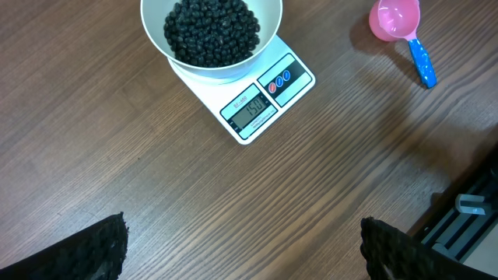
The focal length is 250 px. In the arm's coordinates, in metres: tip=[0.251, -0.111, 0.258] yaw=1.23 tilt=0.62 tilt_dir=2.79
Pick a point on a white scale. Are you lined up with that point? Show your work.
White scale: at (251, 100)
Where the gripper would land if lowered straight down: (247, 195)
Error right in the image ≈ 0.005 m
Error up in the image ≈ 0.136 m
Image right, in the arm's axes = (cos(yaw), sin(yaw)) = (cos(1.23), sin(1.23)) = (0.334, 0.942)
Image up, in the arm's axes = (-sin(yaw), cos(yaw)) = (-0.942, 0.334)
Move = error right × image right + error up × image up = 0.005 × (0.334, 0.942) + 0.136 × (-0.942, 0.334) = (-0.126, 0.050) m
New position = tip + move = (0.251, -0.111) + (-0.126, 0.050) = (0.125, -0.061) m
Distance to move = √((-0.126)² + 0.050²) = 0.136 m
Lined up (within 0.02 m)? 0.136 ≥ 0.02, so no
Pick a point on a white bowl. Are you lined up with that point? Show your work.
White bowl: at (268, 20)
Where the gripper would land if lowered straight down: (247, 195)
Error right in the image ≈ 0.026 m
Error up in the image ≈ 0.231 m
Image right, in the arm's axes = (cos(yaw), sin(yaw)) = (cos(1.23), sin(1.23)) = (0.334, 0.942)
Image up, in the arm's axes = (-sin(yaw), cos(yaw)) = (-0.942, 0.334)
Move = error right × image right + error up × image up = 0.026 × (0.334, 0.942) + 0.231 × (-0.942, 0.334) = (-0.209, 0.102) m
New position = tip + move = (0.251, -0.111) + (-0.209, 0.102) = (0.042, -0.009) m
Distance to move = √((-0.209)² + 0.102²) = 0.233 m
Lined up (within 0.02 m)? 0.233 ≥ 0.02, so no
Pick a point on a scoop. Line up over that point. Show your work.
Scoop: at (394, 14)
Where the gripper would land if lowered straight down: (247, 195)
Error right in the image ≈ 0.225 m
Error up in the image ≈ 0.276 m
Image right, in the arm's axes = (cos(yaw), sin(yaw)) = (cos(1.23), sin(1.23)) = (0.334, 0.942)
Image up, in the arm's axes = (-sin(yaw), cos(yaw)) = (-0.942, 0.334)
Move = error right × image right + error up × image up = 0.225 × (0.334, 0.942) + 0.276 × (-0.942, 0.334) = (-0.185, 0.304) m
New position = tip + move = (0.251, -0.111) + (-0.185, 0.304) = (0.066, 0.193) m
Distance to move = √((-0.185)² + 0.304²) = 0.356 m
Lined up before the move (within 0.02 m)? 0.356 ≥ 0.02, so no
